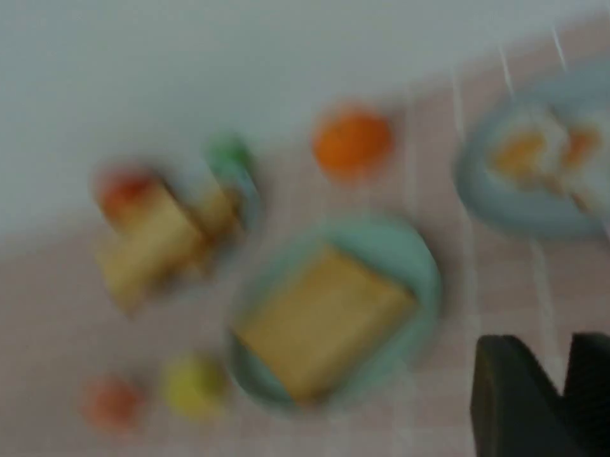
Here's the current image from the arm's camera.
closer: the spot at (358,40) or the spot at (537,108): The spot at (537,108).
the spot at (537,108)–the spot at (133,289) distance: 439 millimetres.
camera distance the spot at (152,304) minus the spot at (422,129): 92 millimetres.
